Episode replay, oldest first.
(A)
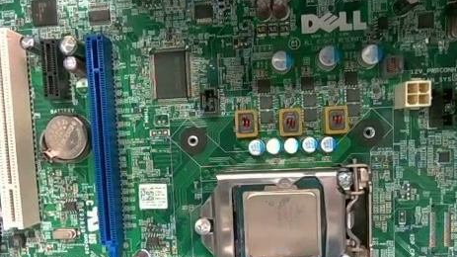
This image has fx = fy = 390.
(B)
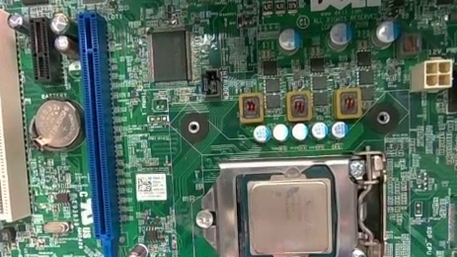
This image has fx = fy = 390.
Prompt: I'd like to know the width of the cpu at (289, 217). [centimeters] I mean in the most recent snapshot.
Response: 3

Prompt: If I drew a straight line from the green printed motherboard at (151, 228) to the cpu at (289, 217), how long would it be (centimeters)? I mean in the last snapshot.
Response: 6

